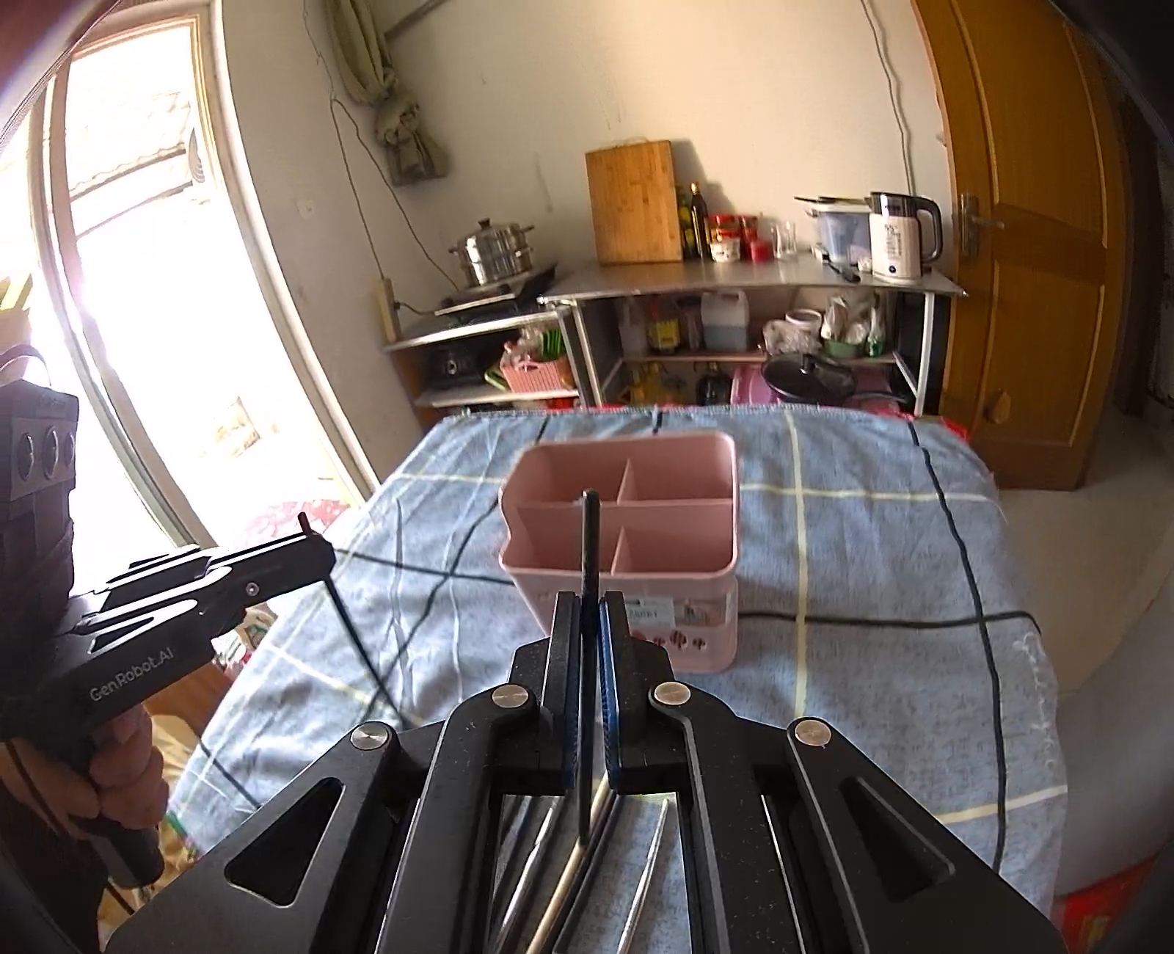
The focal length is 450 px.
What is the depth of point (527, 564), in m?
0.311
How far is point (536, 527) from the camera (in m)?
0.309
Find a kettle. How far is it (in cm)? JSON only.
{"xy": [894, 227], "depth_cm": 76.6}
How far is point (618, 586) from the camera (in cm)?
26.2
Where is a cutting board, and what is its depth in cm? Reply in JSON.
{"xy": [629, 180], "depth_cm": 126.2}
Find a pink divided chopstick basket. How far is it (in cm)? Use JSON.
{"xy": [666, 488], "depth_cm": 31.7}
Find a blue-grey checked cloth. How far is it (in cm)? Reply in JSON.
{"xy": [858, 617], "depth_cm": 29.6}
